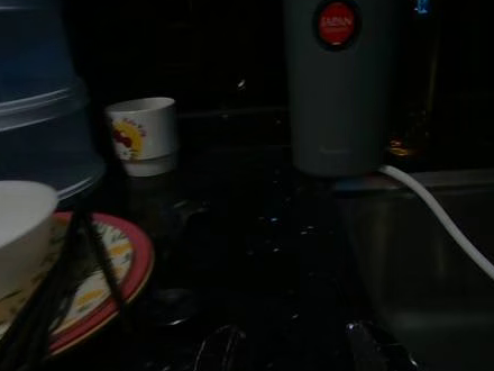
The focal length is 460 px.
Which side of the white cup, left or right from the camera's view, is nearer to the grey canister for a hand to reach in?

Right.

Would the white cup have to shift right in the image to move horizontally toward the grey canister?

Yes.

